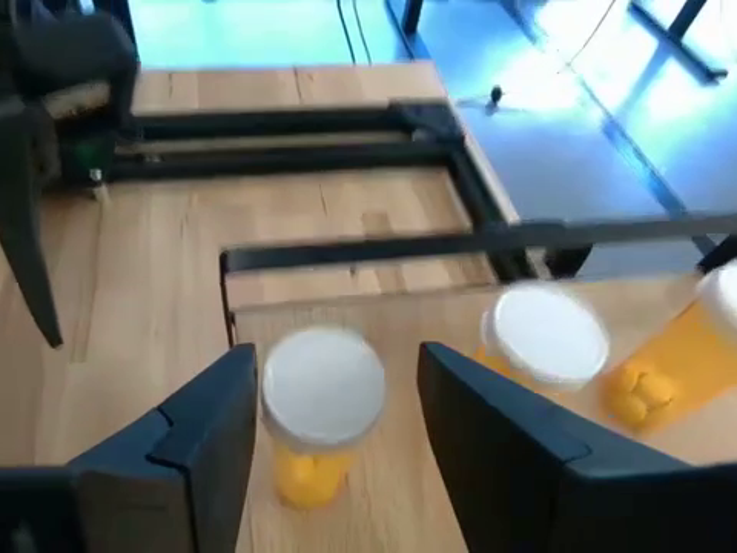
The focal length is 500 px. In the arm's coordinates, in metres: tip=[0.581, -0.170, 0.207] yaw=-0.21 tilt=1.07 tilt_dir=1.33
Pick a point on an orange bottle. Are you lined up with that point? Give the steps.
Orange bottle: pixel (320, 415)
Spot straight below the gripper: (347, 362)
Gap right in the image ≈ -0.006 m
Gap up in the image ≈ -0.014 m
Image right, in the arm's axes = (cos(yaw), sin(yaw)) = (cos(-0.21), sin(-0.21)) = (0.978, -0.208)
Image up, in the arm's axes = (-sin(yaw), cos(yaw)) = (0.208, 0.978)
Move = gap right × image right + gap up × image up = -0.006 × (0.978, -0.208) + (-0.014) × (0.208, 0.978) = (-0.009, -0.012) m
Target = tip + move = (0.581, -0.170) + (-0.009, -0.012) = (0.572, -0.182) m
Distance to move = √((-0.009)² + (-0.012)²) = 0.015 m
Lined up (within 0.02 m)? 0.015 < 0.02, so yes
